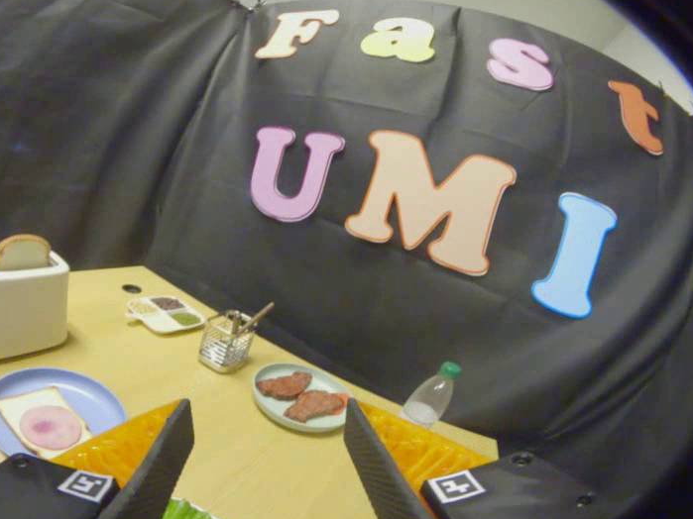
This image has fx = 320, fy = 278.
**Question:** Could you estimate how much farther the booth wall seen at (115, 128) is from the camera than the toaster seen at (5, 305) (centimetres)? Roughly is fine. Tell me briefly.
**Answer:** Looks like 50 cm.

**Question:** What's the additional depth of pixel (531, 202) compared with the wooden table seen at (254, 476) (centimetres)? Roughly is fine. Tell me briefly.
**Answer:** Approximately 30 cm.

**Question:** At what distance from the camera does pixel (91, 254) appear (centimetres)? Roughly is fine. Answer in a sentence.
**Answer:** The depth is 82 cm.

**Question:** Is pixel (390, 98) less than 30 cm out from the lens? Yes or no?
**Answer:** no

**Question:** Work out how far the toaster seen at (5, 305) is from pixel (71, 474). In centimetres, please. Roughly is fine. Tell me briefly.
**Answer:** Around 44 cm, point to point.

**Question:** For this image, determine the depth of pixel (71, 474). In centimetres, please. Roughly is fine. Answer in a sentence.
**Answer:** I'd estimate 4 cm.

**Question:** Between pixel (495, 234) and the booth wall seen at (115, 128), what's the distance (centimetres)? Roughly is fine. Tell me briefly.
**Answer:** 112 cm

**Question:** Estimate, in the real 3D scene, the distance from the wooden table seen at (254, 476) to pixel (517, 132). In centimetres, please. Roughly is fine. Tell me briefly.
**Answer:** Approximately 91 cm.

